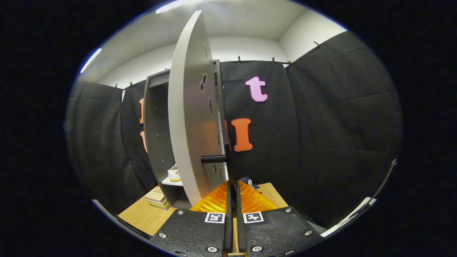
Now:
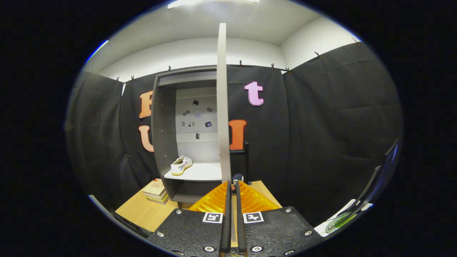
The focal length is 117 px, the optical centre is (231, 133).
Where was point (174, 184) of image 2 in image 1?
[174, 190]
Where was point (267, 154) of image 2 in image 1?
[276, 154]
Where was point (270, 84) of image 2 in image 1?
[273, 78]
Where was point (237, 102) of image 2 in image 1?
[239, 99]
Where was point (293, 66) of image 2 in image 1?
[295, 58]
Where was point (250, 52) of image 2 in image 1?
[249, 48]
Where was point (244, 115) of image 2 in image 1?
[247, 113]
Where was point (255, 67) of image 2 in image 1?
[255, 62]
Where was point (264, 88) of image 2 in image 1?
[267, 83]
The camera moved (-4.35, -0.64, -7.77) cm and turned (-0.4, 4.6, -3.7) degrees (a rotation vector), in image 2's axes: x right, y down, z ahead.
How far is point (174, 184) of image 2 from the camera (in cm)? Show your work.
Match in image 1: (174, 190)
Lens distortion: too large to triangulate
Depth by eye ≈ 62.2 cm
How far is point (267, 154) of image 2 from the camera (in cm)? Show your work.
Match in image 1: (276, 154)
Lens distortion: too large to triangulate
Depth by eye ≈ 108.9 cm
